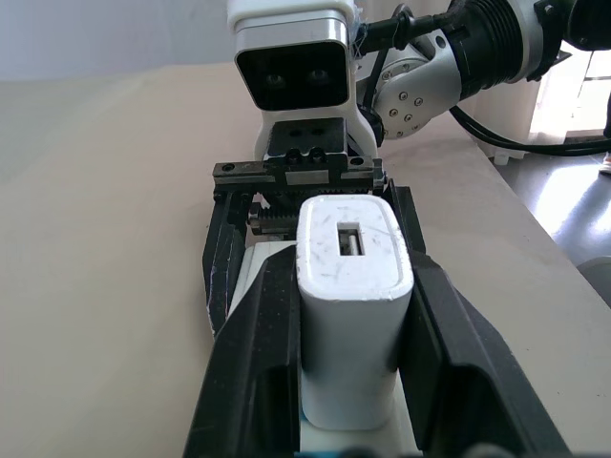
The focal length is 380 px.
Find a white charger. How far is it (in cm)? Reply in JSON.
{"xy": [355, 277], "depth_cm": 7.2}
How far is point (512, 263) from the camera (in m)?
0.197
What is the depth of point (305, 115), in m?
0.173
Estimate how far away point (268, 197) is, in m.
0.178
